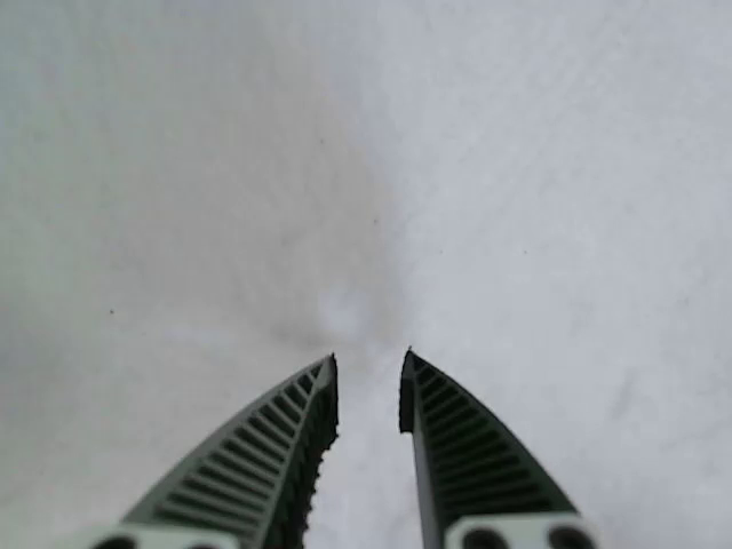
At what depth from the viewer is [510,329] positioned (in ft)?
0.474

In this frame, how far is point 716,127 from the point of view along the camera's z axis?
144 millimetres

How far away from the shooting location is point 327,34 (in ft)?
0.408

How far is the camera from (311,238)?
13.1cm

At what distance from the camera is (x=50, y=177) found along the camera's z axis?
123 millimetres

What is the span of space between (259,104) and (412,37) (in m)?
0.042

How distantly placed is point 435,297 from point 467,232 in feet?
0.065

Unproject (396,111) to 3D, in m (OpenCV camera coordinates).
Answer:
(0.008, -0.042, 0.133)

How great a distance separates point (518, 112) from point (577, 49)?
22mm

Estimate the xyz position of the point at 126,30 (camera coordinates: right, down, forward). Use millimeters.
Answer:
(-55, -56, 118)

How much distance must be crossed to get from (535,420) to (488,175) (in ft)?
0.235

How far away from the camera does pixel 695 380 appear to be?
154mm

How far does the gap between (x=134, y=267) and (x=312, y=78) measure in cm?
6.3

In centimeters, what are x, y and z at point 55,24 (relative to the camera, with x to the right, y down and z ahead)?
(-7.0, -5.7, 11.6)

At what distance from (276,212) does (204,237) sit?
1.9 cm

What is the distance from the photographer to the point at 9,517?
135 millimetres

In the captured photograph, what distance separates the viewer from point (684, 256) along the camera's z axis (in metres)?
0.147

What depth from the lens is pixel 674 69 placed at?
0.138 metres
